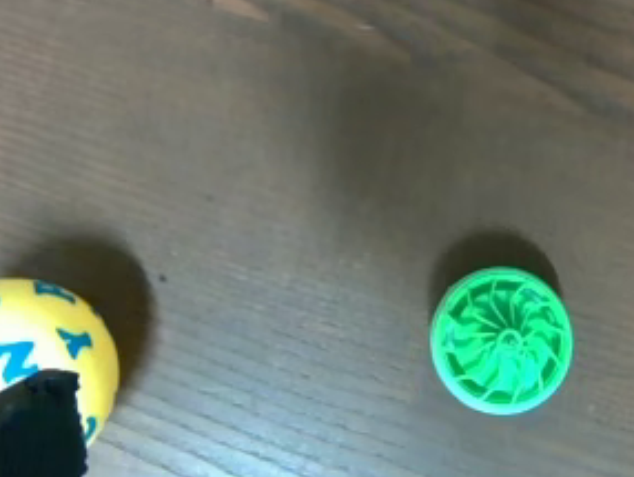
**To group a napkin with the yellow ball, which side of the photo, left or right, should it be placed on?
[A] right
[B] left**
B

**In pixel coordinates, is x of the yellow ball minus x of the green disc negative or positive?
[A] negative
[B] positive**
A

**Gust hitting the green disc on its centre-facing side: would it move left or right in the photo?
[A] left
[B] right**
B

